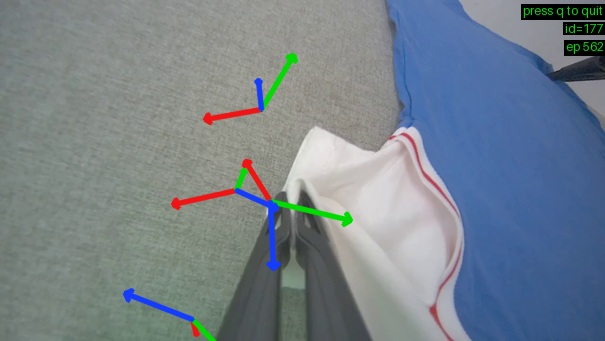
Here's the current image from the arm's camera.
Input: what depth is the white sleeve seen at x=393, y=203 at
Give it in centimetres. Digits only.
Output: 11.8
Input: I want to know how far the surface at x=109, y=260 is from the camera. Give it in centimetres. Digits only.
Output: 8.4
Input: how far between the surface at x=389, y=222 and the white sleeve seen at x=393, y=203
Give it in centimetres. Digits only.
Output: 1.0
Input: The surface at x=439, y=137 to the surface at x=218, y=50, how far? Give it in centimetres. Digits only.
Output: 14.3
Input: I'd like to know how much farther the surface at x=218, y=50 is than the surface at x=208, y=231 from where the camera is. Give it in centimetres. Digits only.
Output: 2.7
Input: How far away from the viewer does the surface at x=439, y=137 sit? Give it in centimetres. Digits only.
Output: 14.8
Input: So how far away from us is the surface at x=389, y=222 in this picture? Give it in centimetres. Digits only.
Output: 11.5
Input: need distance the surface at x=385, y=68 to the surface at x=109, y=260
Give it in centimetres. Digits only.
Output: 18.6
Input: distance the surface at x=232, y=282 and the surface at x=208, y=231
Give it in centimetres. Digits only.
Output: 2.3
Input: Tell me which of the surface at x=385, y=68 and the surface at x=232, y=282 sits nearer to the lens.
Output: surface at x=232, y=282
